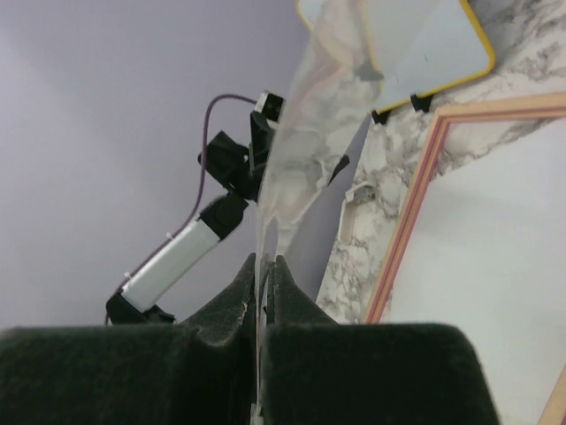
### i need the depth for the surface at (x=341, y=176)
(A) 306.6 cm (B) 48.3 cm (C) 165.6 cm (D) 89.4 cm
(D)

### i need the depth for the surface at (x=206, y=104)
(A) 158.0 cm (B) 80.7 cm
(B)

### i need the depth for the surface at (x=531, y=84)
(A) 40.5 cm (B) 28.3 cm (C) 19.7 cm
(A)

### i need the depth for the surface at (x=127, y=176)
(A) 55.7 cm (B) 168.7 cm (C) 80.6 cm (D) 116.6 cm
(C)

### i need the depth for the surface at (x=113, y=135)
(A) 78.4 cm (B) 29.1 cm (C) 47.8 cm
(A)

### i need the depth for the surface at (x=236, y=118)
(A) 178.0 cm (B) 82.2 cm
(B)

